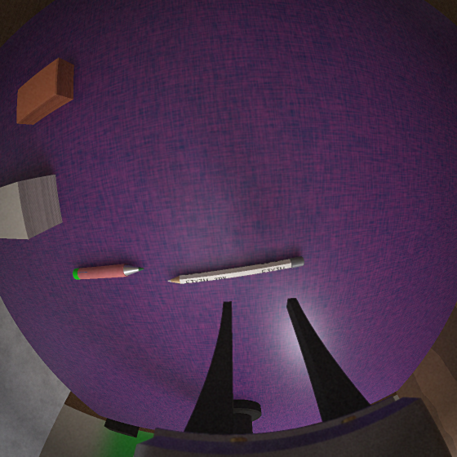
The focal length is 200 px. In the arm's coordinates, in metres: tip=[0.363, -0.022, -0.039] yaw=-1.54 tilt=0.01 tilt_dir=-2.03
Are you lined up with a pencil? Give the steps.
Pencil: at (239, 271)
Going straight down, the gripper lands at: (253, 272)
Gap right in the image ~ -0.012 m
Gap up in the image ~ 0.005 m
Image right, in the arm's axes = (cos(yaw), sin(yaw)) = (cos(-1.54), sin(-1.54)) = (0.031, -1.000)
Image up, in the arm's axes = (-sin(yaw), cos(yaw)) = (1.000, 0.031)
Move = gap right * image right + gap up * image up = -0.012 * (0.031, -1.000) + 0.005 * (1.000, 0.031) = (0.005, 0.012) m
Target = tip + move = (0.363, -0.022) + (0.005, 0.012) = (0.368, -0.010) m
Distance to move = sqrt(0.005**2 + 0.012**2) = 0.013 m
Lined up (within 0.02 m)? 0.013 < 0.02, so yes
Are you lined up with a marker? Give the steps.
Marker: at (105, 272)
Going straight down, the gripper lands at: (253, 272)
Gap right in the image ~ -0.131 m
Gap up in the image ~ 0.005 m
Image right, in the arm's axes = (cos(yaw), sin(yaw)) = (cos(-1.54), sin(-1.54)) = (0.031, -1.000)
Image up, in the arm's axes = (-sin(yaw), cos(yaw)) = (1.000, 0.031)
Move = gap right * image right + gap up * image up = -0.131 * (0.031, -1.000) + 0.005 * (1.000, 0.031) = (0.001, 0.131) m
Target = tip + move = (0.363, -0.022) + (0.001, 0.131) = (0.364, 0.109) m
Distance to move = sqrt(0.001**2 + 0.131**2) = 0.131 m
Lined up (within 0.02 m)? 0.131 >= 0.02, so no
